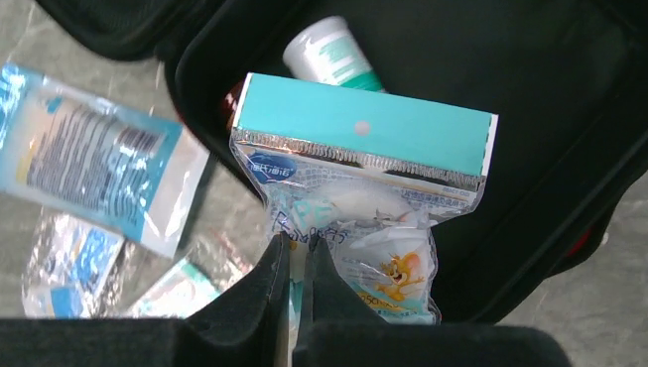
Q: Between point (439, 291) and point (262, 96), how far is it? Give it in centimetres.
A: 21 centimetres
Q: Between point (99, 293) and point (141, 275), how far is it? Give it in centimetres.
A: 3 centimetres
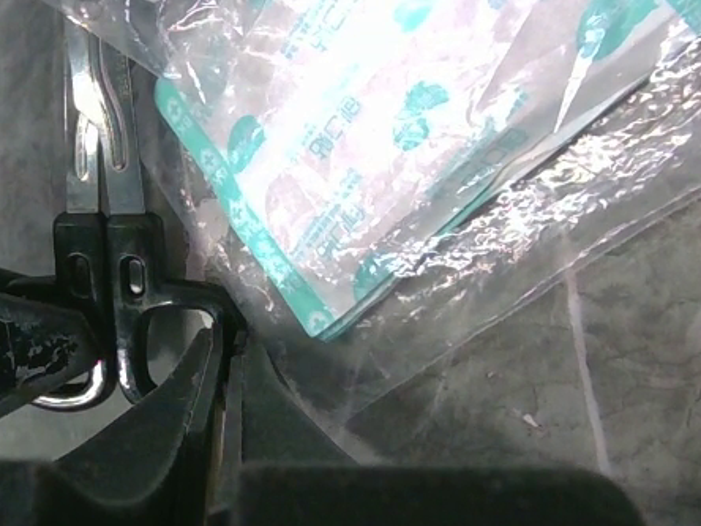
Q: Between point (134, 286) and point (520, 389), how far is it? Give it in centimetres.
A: 8 centimetres
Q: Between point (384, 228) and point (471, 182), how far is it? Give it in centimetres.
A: 2 centimetres
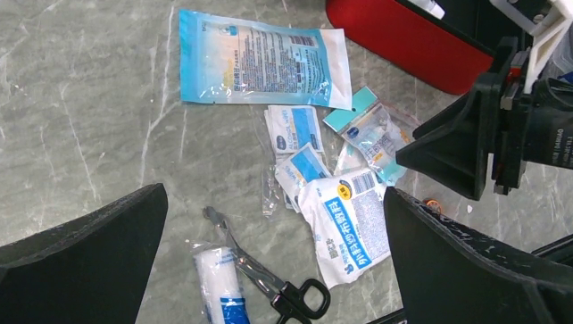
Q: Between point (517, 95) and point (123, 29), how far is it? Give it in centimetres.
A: 32 centimetres
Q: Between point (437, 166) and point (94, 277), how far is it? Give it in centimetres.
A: 29 centimetres
